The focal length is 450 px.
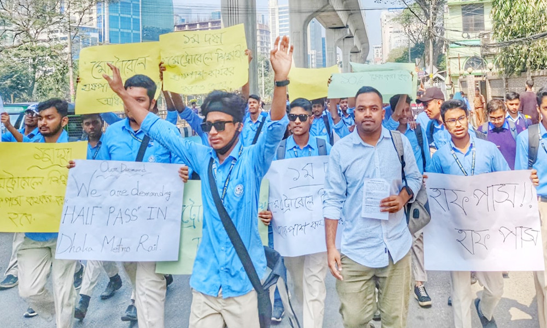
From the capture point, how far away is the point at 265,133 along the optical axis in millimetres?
2414

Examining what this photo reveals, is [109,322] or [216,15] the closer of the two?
[109,322]

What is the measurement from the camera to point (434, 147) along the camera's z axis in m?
5.82

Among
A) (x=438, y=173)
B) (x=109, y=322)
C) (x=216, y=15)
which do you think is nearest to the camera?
(x=438, y=173)

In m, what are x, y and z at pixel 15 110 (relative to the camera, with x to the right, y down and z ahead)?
(-6.13, -1.28, 10.70)

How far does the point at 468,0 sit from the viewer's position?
4512cm

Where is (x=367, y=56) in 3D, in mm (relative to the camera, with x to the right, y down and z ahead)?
(12792, -14731, 61406)

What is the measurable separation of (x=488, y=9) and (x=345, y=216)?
50.3m

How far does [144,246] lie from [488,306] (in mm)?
2669

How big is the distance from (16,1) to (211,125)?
65.6 feet

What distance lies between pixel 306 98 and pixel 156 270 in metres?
2.26

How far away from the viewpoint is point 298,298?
12.7ft

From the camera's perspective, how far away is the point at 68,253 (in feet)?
11.0

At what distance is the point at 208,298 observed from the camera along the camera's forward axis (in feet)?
8.16

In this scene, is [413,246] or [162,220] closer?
[162,220]

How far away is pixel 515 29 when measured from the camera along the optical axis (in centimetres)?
2075

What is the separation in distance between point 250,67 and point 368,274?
31.2ft

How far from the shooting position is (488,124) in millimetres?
5395

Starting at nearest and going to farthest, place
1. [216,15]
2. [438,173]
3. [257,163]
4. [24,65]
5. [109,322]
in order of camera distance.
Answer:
1. [257,163]
2. [438,173]
3. [109,322]
4. [24,65]
5. [216,15]

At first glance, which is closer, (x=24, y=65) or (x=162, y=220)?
(x=162, y=220)

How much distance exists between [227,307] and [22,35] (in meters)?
21.8

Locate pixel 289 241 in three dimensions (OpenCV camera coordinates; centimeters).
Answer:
(13, 61, 354)

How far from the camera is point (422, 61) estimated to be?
5953cm
